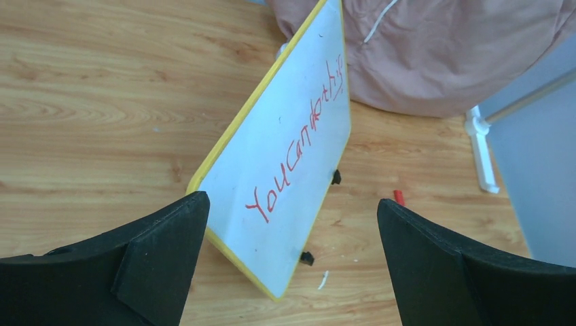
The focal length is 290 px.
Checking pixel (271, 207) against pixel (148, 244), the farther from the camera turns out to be pixel (271, 207).
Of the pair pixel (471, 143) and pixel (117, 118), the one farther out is pixel (471, 143).
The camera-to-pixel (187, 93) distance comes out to 51.1 cm.
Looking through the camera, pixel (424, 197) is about 62.3 cm away.
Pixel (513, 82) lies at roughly 80.4 cm from the camera.
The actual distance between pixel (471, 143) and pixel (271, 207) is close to 65.5 cm.
